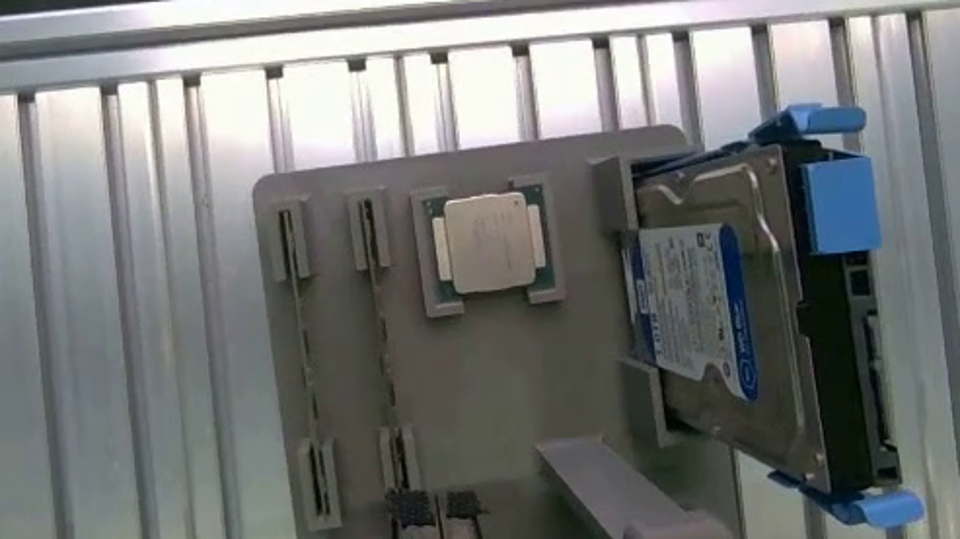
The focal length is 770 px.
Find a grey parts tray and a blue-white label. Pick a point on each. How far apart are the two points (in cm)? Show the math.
Grey parts tray: at (497, 374), depth: about 35.8 cm
Blue-white label: at (686, 283), depth: about 28.8 cm
Offset across the image: about 7.8 cm
Depth offset = 35.8 - 28.8 = 7.0 cm
Distance = sqrt(offset across the image^2 + depth offset^2) = sqrt(7.8^2 + 7.0^2) = 10.5 cm
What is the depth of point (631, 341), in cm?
36.1
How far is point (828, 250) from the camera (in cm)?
21.1
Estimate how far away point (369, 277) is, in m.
0.358
